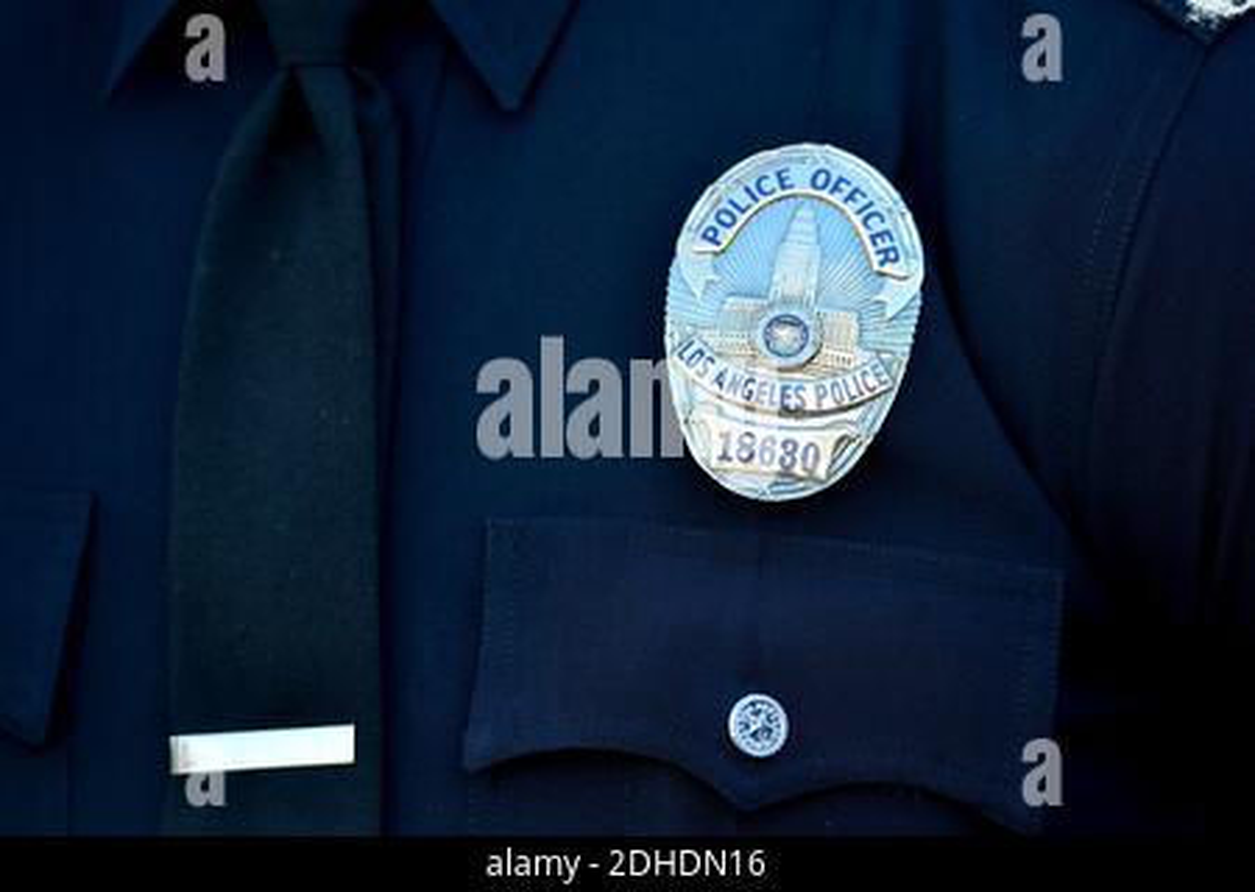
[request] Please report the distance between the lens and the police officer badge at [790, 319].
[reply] ~0.668m
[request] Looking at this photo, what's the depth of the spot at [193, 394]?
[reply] ~0.687m
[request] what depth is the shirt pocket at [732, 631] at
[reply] ~0.667m
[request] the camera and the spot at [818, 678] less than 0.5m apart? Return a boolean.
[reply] false
